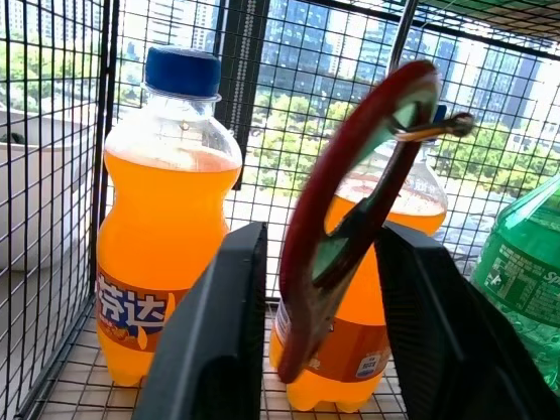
What is the depth value of the spot at pixel [535, 221]? Reply in plain English. As far as I can tell, the spot at pixel [535, 221] is 20.6 cm from the camera.
Estimate, in the real 3D scene, the distance from the spot at pixel [535, 221] to the spot at pixel [177, 265]. Reply in plain English. The direct distance between the spot at pixel [535, 221] and the spot at pixel [177, 265] works out to 18.2 cm.
Of the two, the spot at pixel [219, 147] and the spot at pixel [257, 339], which is closest to the camera? Reply in plain English. Of the spot at pixel [219, 147] and the spot at pixel [257, 339], nearest the camera position is the spot at pixel [257, 339].
i need the depth for the spot at pixel [426, 211]
Reply in plain English. As far as I can tell, the spot at pixel [426, 211] is 18.0 cm from the camera.
How far back from the lens is the spot at pixel [177, 265]? Reply in plain English. The scene depth at the spot at pixel [177, 265] is 17.4 cm.
Camera-to-spot at pixel [238, 301] range? Reply in plain English. The image puts the spot at pixel [238, 301] at a depth of 6.4 cm.
I need the actual distance from the spot at pixel [524, 300] to the spot at pixel [219, 147], not the on-screen one. Reply in plain English. The vector from the spot at pixel [524, 300] to the spot at pixel [219, 147] has a length of 17.3 cm.
